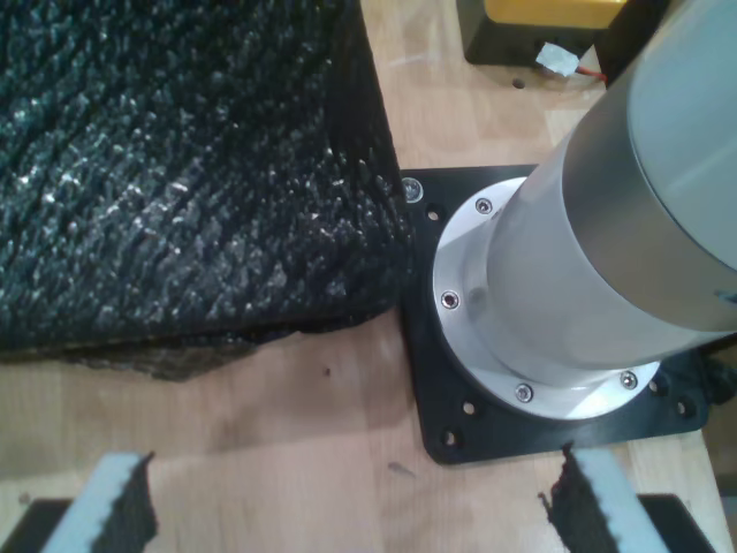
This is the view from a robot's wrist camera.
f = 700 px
Q: depth check: the spot at (603,118) vs the bench seen at (288,426), which is farther
Answer in a sentence.
A: Of the two, the spot at (603,118) and the bench seen at (288,426), the farther is the bench seen at (288,426).
Q: depth check: the spot at (703,350) vs the spot at (202,112), which is farther
Answer in a sentence.
A: Of the two, the spot at (703,350) and the spot at (202,112), the farther is the spot at (703,350).
Q: depth check: the spot at (50,251) vs the spot at (425,234), which is farther
Answer in a sentence.
A: Of the two, the spot at (50,251) and the spot at (425,234), the farther is the spot at (425,234).
Q: How far does the camera sit from the spot at (536,301)? Answer in a sentence.
A: The image puts the spot at (536,301) at a depth of 272 mm.
Q: How far from the camera would you say the spot at (37,362) is? Answer in a sentence.
A: As far as I can tell, the spot at (37,362) is 298 mm from the camera.
Q: The bench seen at (288,426) from the spot at (536,301), distance? Answer in a sentence.
A: A straight line from the bench seen at (288,426) to the spot at (536,301) would be 121 mm long.
